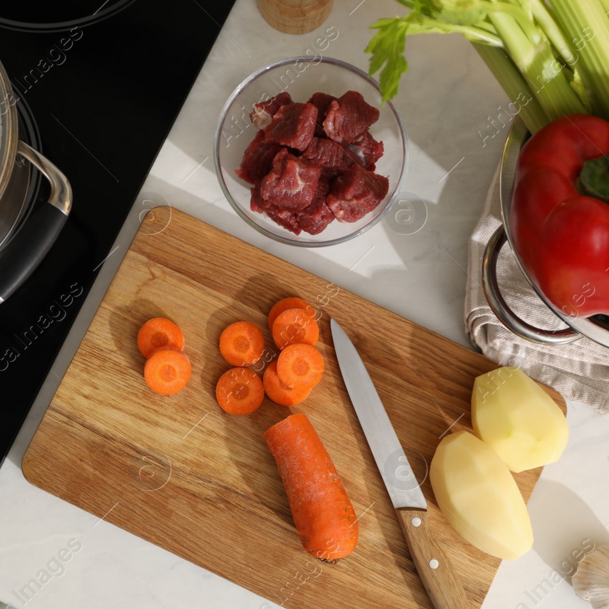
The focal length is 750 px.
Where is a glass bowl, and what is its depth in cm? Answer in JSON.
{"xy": [301, 91], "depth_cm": 50.6}
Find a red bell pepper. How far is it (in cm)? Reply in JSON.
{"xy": [604, 213], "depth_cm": 35.5}
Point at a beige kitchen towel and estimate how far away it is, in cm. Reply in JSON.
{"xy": [580, 355], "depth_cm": 48.9}
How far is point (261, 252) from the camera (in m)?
0.510
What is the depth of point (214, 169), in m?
0.520
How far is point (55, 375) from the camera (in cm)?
52.1
